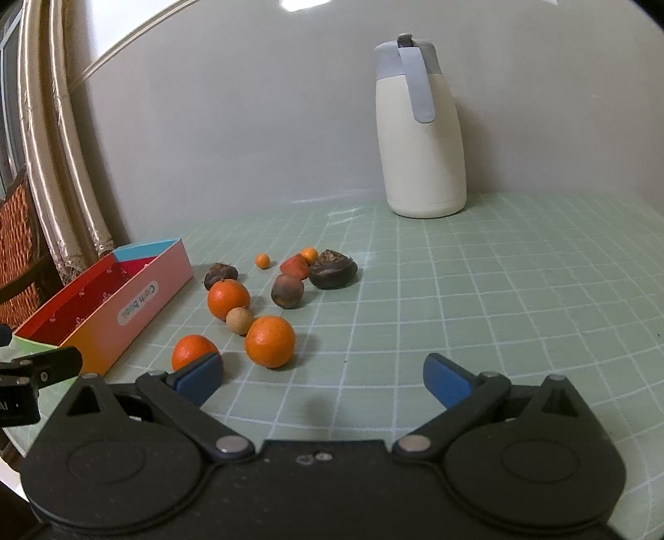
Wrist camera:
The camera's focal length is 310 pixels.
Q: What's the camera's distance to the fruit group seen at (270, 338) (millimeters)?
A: 207 mm
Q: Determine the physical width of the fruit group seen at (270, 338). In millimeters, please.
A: 35 mm
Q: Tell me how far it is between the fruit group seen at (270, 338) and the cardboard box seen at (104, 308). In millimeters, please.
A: 189 mm
